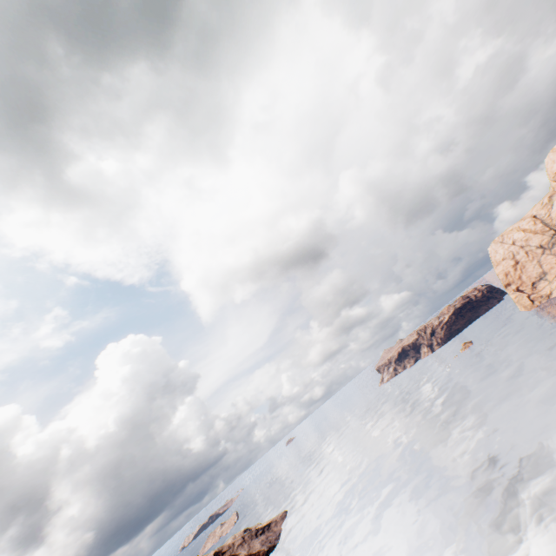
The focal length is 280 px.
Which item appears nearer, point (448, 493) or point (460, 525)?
point (460, 525)

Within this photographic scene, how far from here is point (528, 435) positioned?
4853 centimetres

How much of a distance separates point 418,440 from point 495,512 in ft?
136

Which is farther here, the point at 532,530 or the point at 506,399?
the point at 506,399

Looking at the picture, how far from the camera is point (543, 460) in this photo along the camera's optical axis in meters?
41.7

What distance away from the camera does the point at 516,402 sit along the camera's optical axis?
59.9 metres

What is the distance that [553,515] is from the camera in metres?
33.6

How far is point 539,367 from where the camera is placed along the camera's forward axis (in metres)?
65.6

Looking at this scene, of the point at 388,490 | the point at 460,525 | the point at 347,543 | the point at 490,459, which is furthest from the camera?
the point at 388,490

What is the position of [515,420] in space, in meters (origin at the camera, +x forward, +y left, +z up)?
(54.97, -46.98, -28.09)

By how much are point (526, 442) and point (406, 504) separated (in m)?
26.2

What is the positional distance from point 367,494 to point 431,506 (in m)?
27.0

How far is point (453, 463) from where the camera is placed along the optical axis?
57.2 m

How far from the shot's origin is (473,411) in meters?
70.1

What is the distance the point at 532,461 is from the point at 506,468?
4.47 meters

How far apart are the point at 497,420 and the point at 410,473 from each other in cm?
2328

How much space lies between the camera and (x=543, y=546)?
103ft

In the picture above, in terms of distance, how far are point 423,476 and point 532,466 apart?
25.1m

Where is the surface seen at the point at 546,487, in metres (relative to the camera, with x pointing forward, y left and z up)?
(37.56, -36.21, -28.35)

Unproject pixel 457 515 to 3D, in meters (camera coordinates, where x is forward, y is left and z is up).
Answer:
(44.53, -28.74, -38.06)

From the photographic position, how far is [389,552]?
48.5 meters

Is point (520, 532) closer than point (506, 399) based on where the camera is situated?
Yes

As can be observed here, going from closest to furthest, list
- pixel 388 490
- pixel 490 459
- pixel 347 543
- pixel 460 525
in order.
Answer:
pixel 460 525
pixel 490 459
pixel 347 543
pixel 388 490
